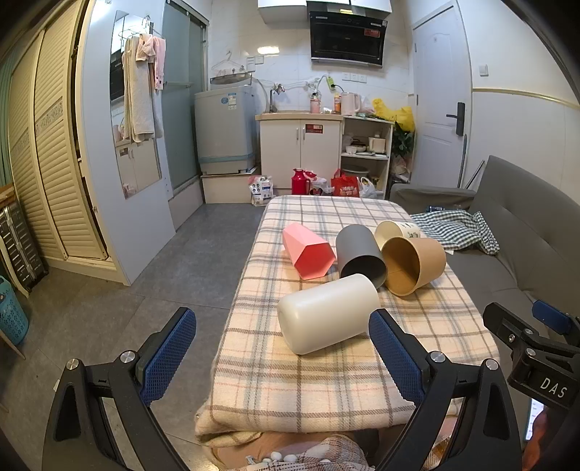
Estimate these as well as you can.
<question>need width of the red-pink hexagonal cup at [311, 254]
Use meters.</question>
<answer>I'd estimate 0.058 meters.</answer>
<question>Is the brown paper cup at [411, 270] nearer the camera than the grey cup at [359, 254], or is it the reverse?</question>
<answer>The nearer one is the grey cup.</answer>
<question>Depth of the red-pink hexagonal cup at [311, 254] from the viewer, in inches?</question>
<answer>Approximately 12.7 inches.</answer>
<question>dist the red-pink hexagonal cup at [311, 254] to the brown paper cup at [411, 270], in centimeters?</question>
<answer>Roughly 19.0 centimeters in a straight line.</answer>
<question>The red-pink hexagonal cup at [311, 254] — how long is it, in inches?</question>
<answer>About 4.0 inches, I think.</answer>
